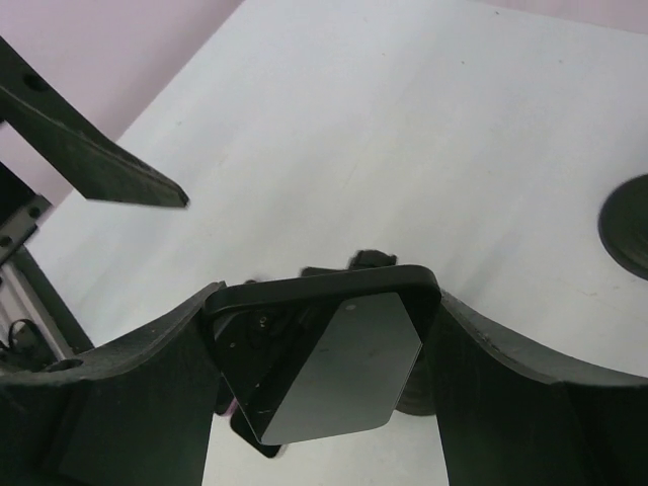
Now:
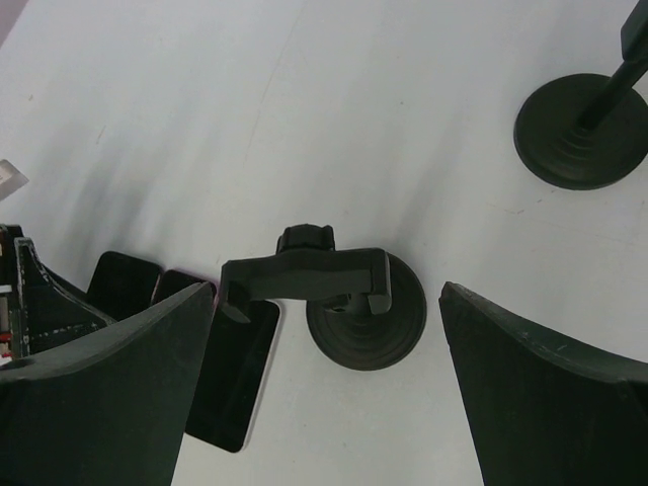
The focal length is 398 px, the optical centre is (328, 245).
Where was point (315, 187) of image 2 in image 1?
[394, 235]
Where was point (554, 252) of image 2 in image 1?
[624, 342]
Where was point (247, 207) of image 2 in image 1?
[331, 240]
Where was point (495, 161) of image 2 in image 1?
[574, 241]
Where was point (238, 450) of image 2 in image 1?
[272, 456]
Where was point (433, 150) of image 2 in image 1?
[513, 220]
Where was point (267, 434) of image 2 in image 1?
[302, 451]
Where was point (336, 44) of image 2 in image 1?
[439, 114]
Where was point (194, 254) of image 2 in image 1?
[276, 272]
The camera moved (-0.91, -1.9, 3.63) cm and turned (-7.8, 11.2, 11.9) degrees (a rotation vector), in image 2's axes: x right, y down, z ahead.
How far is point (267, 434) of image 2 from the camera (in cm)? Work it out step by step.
In image 1: (302, 451)
Lens distortion: small
Without the rotation = (302, 451) rotated by (7.8, -11.2, -11.9) degrees = (263, 399)
Disparity in y = 399 − 434 = -35 px
Pixels from centre = 399 − 245 = 154 px
Depth = (focal length × move down − pixels from centre × move ahead) / disparity = (398 × (-1.9) − 154 × 3.63) / (-35) = (-756.2 − 559.02) / (-35) = -1315.22 / (-35) = 37.6 cm
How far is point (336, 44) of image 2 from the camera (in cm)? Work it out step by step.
In image 1: (439, 114)
Lens distortion: small
Without the rotation = (439, 114) rotated by (7.8, -11.2, -11.9) degrees = (327, 43)
Disparity in x = 327 − 336 = -9 px, too small to triangulate
Depth ≈ 44.6 cm
